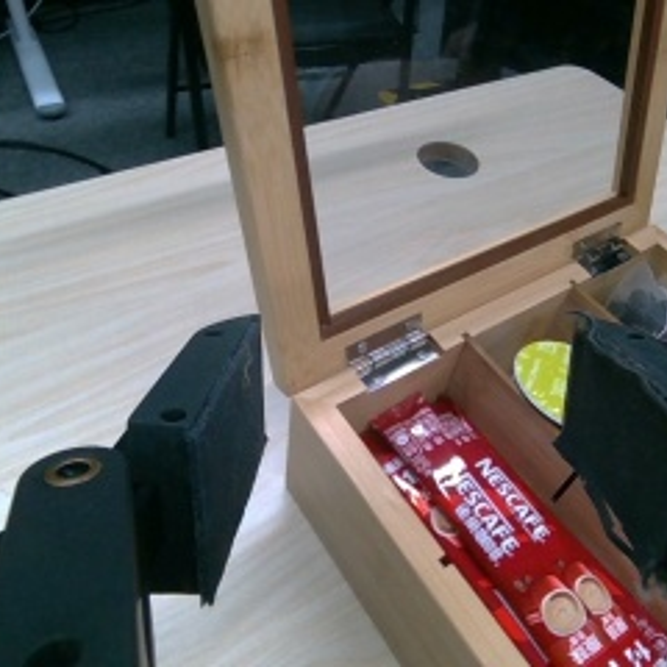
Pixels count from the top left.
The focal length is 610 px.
(1) will need to grip the hinge located at column 398, row 351, how wide is it
A. 0.9 centimeters
B. 1.9 centimeters
C. 4.0 centimeters
Solution: B
